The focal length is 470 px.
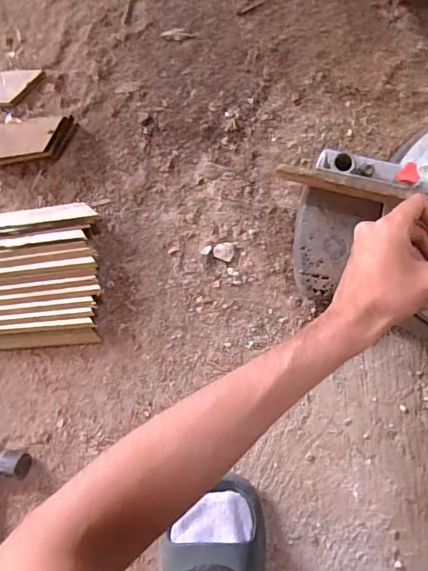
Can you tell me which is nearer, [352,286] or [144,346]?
[352,286]

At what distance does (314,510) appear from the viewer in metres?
0.495

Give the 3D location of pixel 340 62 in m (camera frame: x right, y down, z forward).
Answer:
(0.133, -0.232, 0.493)

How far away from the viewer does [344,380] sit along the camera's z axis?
0.493 metres

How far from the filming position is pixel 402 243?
37.1 cm

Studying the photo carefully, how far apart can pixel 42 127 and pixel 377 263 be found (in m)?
0.373

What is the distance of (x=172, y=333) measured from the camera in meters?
0.525

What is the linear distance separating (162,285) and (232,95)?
218 mm

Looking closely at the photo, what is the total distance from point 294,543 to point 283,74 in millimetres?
509

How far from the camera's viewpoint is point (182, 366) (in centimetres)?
52.1

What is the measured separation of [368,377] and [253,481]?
6.76 inches

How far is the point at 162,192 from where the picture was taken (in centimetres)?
53.0

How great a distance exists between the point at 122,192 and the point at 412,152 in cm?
30.8

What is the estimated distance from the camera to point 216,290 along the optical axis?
0.516m

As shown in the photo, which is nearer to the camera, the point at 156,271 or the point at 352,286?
the point at 352,286

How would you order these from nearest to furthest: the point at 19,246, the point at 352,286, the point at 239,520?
1. the point at 352,286
2. the point at 239,520
3. the point at 19,246

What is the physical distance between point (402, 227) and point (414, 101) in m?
0.187

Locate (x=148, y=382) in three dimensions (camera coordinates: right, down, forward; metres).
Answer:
(-0.075, 0.110, 0.529)

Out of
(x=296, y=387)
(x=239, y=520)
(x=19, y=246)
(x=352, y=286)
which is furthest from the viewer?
(x=19, y=246)

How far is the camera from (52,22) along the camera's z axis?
0.552m

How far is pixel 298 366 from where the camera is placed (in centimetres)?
34.5

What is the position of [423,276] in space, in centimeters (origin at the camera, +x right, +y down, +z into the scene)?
(16.9, -0.7, 36.8)

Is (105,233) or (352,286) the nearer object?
(352,286)
